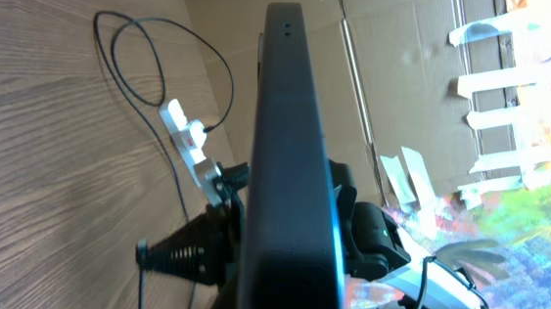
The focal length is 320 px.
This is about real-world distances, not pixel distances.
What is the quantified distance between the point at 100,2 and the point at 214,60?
1.548 feet

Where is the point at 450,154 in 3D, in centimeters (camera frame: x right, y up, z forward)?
(53.9, -0.2, 99.5)

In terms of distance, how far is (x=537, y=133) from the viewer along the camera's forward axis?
0.97 meters

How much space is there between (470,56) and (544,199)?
52.7 centimetres

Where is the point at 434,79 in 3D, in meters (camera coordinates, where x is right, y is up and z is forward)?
(0.460, 0.217, 0.939)

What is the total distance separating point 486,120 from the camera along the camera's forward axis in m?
0.96

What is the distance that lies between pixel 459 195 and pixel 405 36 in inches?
20.80

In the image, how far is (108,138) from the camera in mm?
462

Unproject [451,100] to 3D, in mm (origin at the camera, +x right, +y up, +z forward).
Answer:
(518, 160, 951)

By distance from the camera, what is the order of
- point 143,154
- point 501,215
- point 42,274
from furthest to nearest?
point 501,215 → point 143,154 → point 42,274

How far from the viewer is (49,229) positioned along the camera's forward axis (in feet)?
1.09

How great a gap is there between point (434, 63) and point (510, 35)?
0.686 feet

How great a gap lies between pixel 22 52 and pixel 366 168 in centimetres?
89.8

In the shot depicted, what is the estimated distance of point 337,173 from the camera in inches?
12.98

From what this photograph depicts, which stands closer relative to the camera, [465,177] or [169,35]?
[169,35]

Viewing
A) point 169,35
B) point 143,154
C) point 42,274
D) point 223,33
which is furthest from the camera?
point 223,33

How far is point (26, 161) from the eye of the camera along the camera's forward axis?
32.5 centimetres

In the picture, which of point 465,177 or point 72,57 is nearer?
point 72,57

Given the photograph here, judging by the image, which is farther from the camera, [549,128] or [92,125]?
[549,128]

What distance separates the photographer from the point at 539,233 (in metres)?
1.05

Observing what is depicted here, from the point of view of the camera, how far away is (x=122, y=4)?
0.60m

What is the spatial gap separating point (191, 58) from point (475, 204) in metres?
0.99

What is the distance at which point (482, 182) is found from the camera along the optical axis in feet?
3.33
